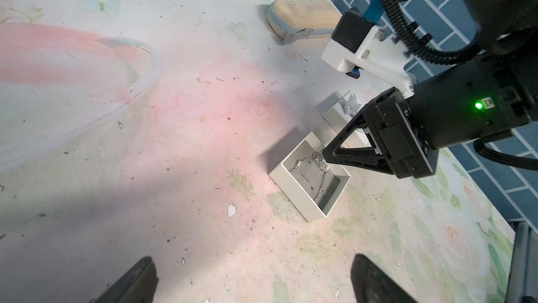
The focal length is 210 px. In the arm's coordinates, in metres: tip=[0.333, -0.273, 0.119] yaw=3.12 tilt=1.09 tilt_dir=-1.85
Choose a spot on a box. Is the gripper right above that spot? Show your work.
Box: pixel (297, 197)
Spot straight below the gripper: (199, 269)
Offset right in the image ≈ 0.098 m
Offset up in the image ≈ 0.065 m
Image right, in the arm's axes = (cos(yaw), sin(yaw)) = (cos(3.12), sin(3.12)) = (-1.000, 0.022)
Image up, in the arm's axes = (-sin(yaw), cos(yaw)) = (-0.022, -1.000)
Move = offset right * image right + offset up * image up = 0.098 * (-1.000, 0.022) + 0.065 * (-0.022, -1.000) = (-0.099, -0.063) m
New position = tip + move = (0.333, -0.273) + (-0.099, -0.063) = (0.234, -0.336) m
Distance to move = sqrt((-0.099)^2 + (-0.063)^2) = 0.117 m
Lined up (within 0.02 m)? 0.117 >= 0.02, so no
